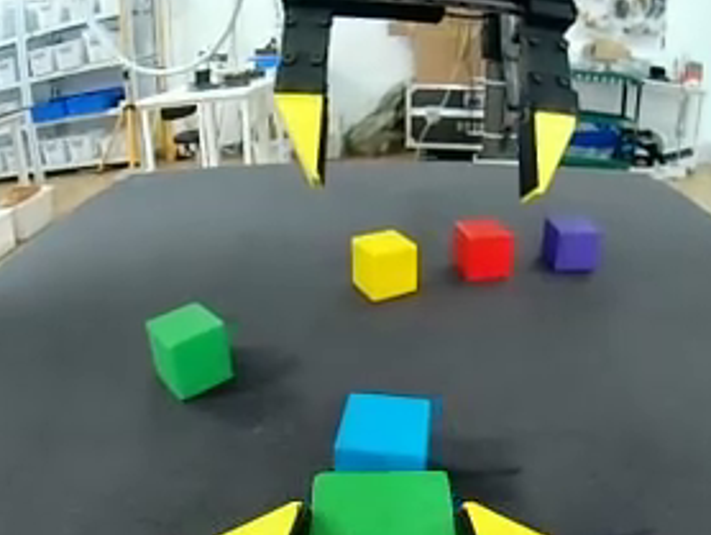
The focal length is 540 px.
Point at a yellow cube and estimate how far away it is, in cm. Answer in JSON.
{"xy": [382, 257], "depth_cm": 31.4}
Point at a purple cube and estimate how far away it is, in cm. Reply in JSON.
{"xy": [571, 249], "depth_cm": 35.4}
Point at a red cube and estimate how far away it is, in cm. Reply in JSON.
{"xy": [484, 244], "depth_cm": 33.8}
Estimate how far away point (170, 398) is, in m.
0.234
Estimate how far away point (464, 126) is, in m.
3.460
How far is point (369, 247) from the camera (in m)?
0.320
